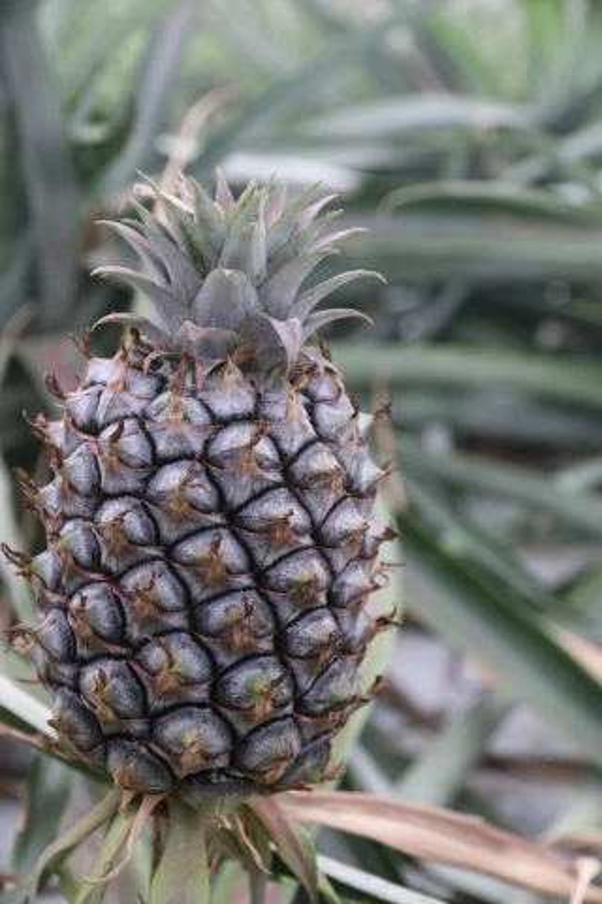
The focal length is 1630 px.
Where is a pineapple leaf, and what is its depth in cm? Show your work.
Pixel: (155, 294)
Endpoints: (98, 268), (183, 321)
Apparent size = √((183 − 98)² + (321 − 268)²) = 100 px
Physical size ≈ 3.6 cm
Depth = focal length × physical size ÷ apparent size = 1630 × 3.6 ÷ 100 = 58.7 cm
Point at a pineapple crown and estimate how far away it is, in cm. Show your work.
Pixel: (230, 272)
Endpoints: (95, 272), (377, 275)
Apparent size = √((377 − 95)² + (275 − 272)²) = 282 px
Physical size ≈ 9.9 cm
Depth = focal length × physical size ÷ apparent size = 1630 × 9.9 ÷ 282 = 57.2 cm
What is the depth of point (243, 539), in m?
0.553
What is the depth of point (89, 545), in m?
0.557
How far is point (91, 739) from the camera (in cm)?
57.6
